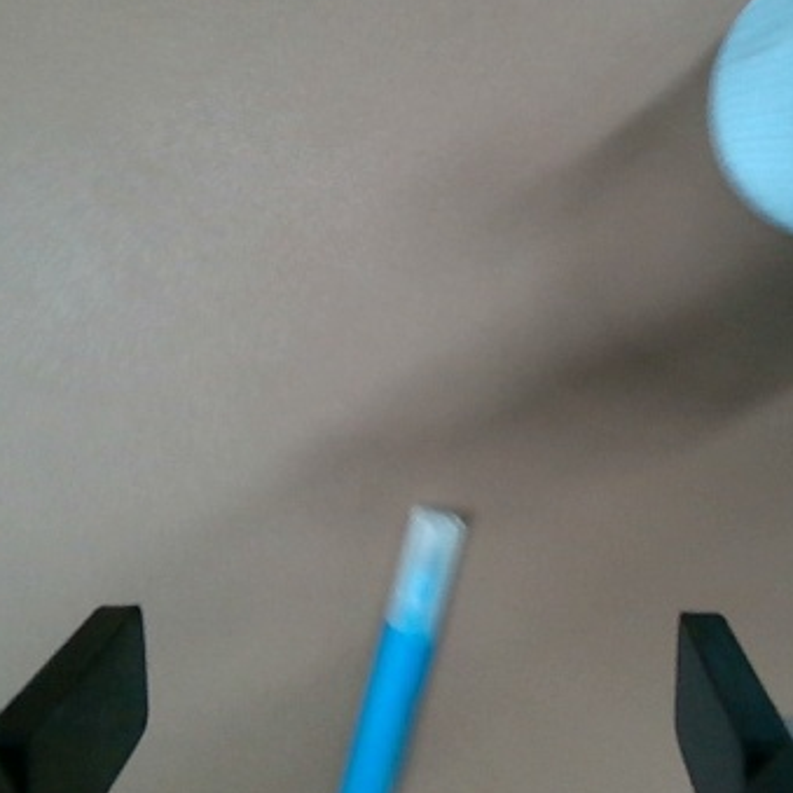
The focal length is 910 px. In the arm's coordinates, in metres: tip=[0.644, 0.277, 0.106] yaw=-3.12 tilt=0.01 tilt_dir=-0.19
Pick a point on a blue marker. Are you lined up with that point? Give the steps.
Blue marker: at (436, 532)
Where the gripper would land: (444, 465)
Error right in the image: about -0.003 m
Error up in the image: about -0.019 m
Image right, in the arm's axes = (cos(yaw), sin(yaw)) = (cos(-3.12), sin(-3.12)) = (-1.000, -0.022)
Image up, in the arm's axes = (-sin(yaw), cos(yaw)) = (0.022, -1.000)
Move = error right * image right + error up * image up = -0.003 * (-1.000, -0.022) + (-0.019) * (0.022, -1.000) = (0.003, 0.019) m
Target = tip + move = (0.644, 0.277) + (0.003, 0.019) = (0.647, 0.296) m
Length of the move = sqrt(0.003^2 + 0.019^2) = 0.019 m
Lined up (within 0.02 m)? 0.019 < 0.02, so yes
